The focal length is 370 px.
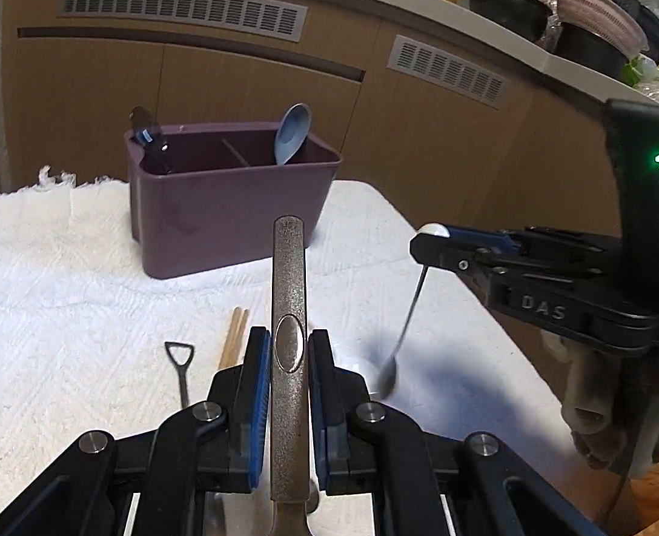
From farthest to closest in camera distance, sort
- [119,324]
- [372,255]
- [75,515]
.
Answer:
[372,255] > [119,324] > [75,515]

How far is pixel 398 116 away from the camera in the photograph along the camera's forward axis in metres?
0.785

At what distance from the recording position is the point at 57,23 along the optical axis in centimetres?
55.9

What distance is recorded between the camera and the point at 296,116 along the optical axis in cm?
35.3

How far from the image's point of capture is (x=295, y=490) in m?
0.093

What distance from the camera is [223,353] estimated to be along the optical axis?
0.881 feet

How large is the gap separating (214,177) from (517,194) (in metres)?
0.790

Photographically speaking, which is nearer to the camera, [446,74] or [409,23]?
[409,23]

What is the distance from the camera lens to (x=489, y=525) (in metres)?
0.050

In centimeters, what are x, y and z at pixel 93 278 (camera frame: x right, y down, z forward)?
(-20.2, 1.2, 27.5)

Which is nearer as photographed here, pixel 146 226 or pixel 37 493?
pixel 37 493

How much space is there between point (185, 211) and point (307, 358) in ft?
0.668

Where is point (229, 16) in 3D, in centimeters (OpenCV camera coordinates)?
(-19.5, -51.5, 62.1)

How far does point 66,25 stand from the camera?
0.568 m

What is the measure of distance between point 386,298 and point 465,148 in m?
0.627

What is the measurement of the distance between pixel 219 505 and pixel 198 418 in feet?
0.525

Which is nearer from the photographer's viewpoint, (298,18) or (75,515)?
(75,515)

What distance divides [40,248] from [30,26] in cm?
77.5

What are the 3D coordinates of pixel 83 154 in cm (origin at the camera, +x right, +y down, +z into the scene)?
(-64.4, -29.2, 79.5)

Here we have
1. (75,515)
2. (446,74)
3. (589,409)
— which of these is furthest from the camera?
(446,74)

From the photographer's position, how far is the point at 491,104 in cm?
76.5

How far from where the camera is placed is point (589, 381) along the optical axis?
158 millimetres

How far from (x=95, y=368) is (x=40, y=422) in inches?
2.36
